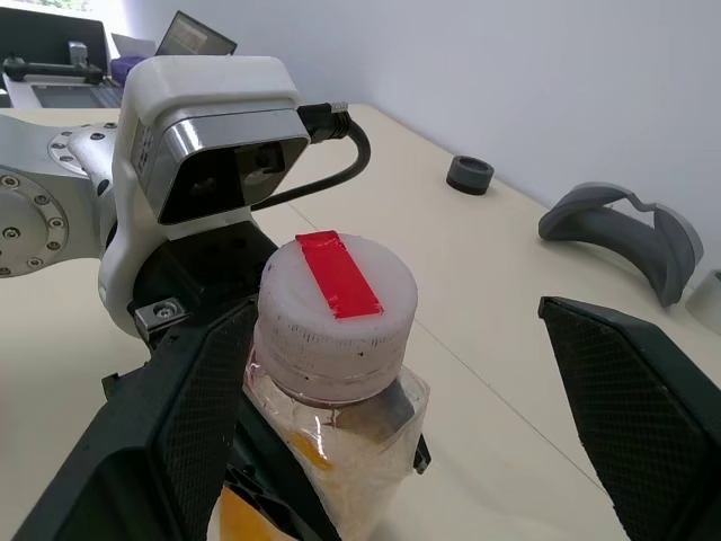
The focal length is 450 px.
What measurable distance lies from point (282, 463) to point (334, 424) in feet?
0.05

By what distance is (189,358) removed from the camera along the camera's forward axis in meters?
0.07

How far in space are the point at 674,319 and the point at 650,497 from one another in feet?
1.73

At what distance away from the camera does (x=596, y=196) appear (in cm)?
52.5

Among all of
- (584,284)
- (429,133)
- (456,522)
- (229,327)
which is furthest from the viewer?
(429,133)

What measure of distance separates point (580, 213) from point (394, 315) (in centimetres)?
51.9

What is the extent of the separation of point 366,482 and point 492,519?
18.3 cm

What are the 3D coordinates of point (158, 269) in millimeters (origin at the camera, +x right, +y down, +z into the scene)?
(-69, 0, 155)

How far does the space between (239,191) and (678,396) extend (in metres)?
0.12

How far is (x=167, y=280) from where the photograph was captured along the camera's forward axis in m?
0.15

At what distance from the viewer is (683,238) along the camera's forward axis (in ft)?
1.58

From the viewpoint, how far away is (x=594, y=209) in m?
0.54

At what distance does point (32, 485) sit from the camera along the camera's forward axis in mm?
217

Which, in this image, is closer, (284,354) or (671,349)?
(671,349)

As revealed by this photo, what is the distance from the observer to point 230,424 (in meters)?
0.08

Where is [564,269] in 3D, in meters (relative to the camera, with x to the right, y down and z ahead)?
(0.250, 0.001, 0.531)

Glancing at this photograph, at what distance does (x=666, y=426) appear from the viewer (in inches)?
2.50

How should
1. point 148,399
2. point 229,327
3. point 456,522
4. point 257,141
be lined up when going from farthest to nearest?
point 456,522, point 257,141, point 229,327, point 148,399

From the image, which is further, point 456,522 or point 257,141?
point 456,522

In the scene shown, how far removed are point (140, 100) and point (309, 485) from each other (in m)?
0.10

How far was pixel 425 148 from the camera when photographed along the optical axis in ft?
2.60

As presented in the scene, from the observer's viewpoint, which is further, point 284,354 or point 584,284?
point 584,284

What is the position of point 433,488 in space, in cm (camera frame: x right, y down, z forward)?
(4.6, 13.0, 26.2)
